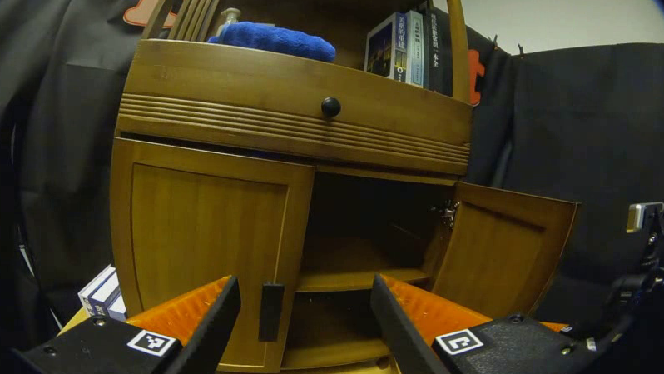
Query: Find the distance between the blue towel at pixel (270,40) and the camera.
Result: 0.308 meters
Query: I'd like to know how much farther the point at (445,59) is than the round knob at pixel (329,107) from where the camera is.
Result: 0.136 meters
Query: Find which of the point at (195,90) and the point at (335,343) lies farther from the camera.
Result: the point at (335,343)
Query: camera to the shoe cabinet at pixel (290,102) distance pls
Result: 0.302 meters
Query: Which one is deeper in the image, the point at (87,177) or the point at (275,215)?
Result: the point at (87,177)
